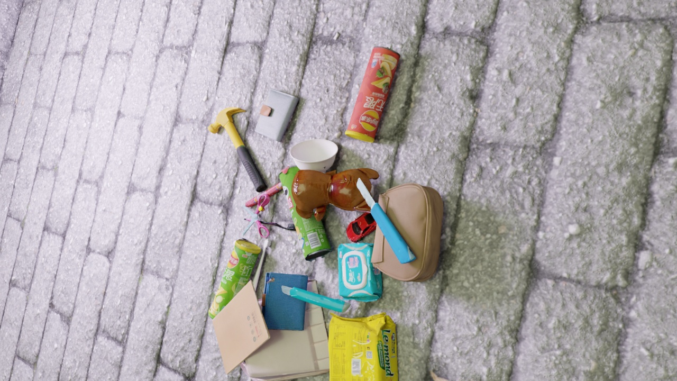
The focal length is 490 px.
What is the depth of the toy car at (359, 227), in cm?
112.5
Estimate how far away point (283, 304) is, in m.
1.14
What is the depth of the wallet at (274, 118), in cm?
132.6
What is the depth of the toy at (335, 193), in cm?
111.9
